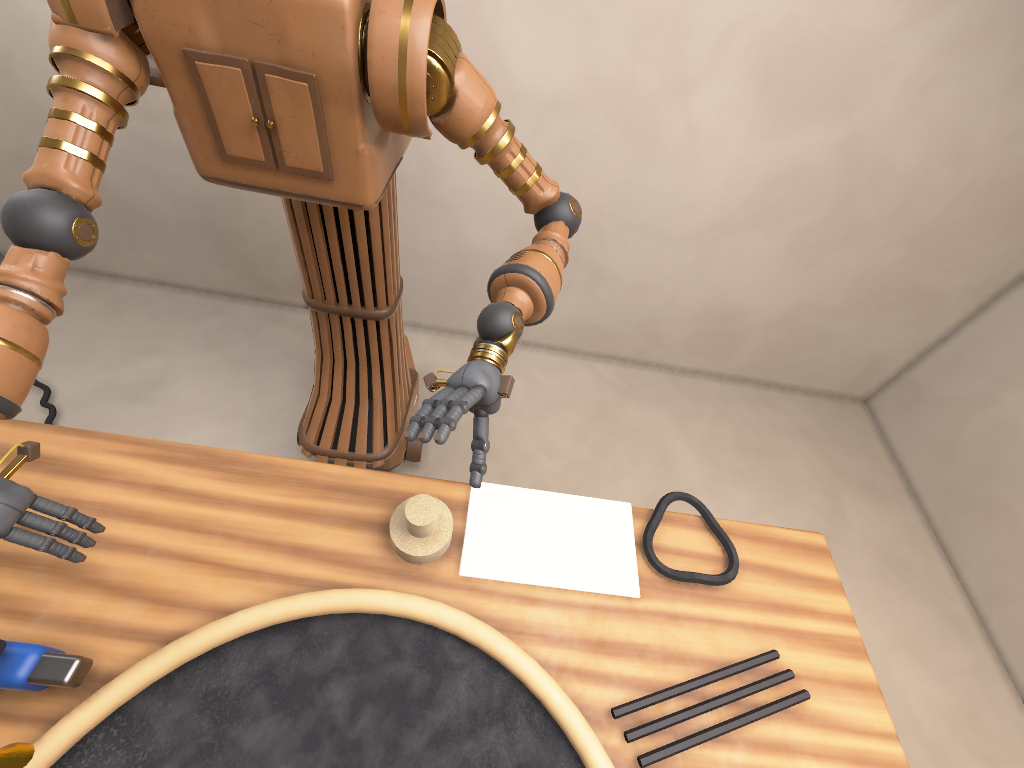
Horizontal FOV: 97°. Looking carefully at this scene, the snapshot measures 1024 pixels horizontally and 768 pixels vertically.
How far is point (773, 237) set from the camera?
1738mm

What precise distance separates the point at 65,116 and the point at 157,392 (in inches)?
57.80

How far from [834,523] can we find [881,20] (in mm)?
1759

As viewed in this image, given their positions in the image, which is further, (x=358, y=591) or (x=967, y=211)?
(x=967, y=211)

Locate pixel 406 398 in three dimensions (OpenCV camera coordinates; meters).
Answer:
(-0.376, 0.052, 1.615)

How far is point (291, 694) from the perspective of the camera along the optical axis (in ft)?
2.32

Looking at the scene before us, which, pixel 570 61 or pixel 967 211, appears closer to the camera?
pixel 570 61

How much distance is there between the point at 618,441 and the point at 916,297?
54.13 inches

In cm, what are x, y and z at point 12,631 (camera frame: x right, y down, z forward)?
(-78.6, 38.9, 71.2)

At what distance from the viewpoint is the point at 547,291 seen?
75.4cm

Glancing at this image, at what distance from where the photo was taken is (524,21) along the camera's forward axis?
128.4 centimetres

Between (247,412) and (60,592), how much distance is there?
112.8 centimetres

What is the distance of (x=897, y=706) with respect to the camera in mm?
1513

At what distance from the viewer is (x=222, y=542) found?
2.754ft

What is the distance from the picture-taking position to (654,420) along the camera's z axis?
211.6 cm

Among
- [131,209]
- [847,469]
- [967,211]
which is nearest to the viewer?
[967,211]

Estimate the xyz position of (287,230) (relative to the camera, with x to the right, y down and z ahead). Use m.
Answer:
(-0.929, -0.635, 1.874)

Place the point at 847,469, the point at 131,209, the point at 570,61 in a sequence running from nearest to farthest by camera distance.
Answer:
the point at 570,61 → the point at 131,209 → the point at 847,469

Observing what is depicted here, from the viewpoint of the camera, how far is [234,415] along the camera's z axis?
1.80 metres

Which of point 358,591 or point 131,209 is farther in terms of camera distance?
point 131,209

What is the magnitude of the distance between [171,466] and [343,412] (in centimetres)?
59.3

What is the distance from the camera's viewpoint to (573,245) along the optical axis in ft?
6.00

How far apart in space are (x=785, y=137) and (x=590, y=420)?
4.094 feet
